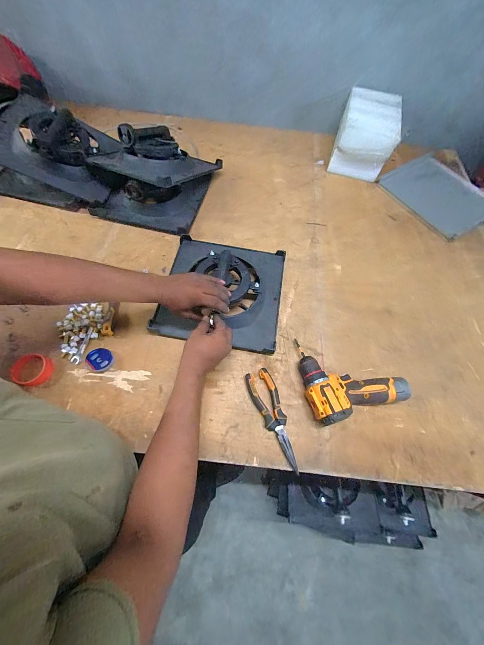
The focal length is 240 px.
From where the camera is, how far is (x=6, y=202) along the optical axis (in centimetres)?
72.1

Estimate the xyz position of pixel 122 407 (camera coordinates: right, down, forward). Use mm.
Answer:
(-249, 177, 494)

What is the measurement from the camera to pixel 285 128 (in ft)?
3.374

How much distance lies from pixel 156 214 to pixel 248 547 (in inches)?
54.74

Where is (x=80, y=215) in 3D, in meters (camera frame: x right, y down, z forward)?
(-0.478, -0.316, 0.703)

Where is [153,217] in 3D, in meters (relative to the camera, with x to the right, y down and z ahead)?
(-0.266, -0.314, 0.708)

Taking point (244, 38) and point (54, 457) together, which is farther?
point (244, 38)

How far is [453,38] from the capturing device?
2.414 feet

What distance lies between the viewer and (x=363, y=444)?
48.9 centimetres

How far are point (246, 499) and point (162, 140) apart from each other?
1447 millimetres

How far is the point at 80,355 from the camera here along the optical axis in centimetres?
53.2

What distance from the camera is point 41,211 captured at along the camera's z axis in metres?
0.720

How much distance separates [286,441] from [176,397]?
0.245 meters

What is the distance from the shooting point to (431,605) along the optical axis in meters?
0.996

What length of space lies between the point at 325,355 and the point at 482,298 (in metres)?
0.498

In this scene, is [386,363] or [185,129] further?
[185,129]

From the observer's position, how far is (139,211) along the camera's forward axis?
70.0cm

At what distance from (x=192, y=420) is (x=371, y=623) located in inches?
51.87

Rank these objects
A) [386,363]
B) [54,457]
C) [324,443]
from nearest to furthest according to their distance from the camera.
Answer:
1. [54,457]
2. [324,443]
3. [386,363]

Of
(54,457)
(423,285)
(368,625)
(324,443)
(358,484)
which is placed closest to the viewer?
(54,457)

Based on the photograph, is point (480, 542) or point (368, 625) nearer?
point (368, 625)

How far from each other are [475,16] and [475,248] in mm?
662

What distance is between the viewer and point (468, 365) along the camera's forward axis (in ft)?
1.858
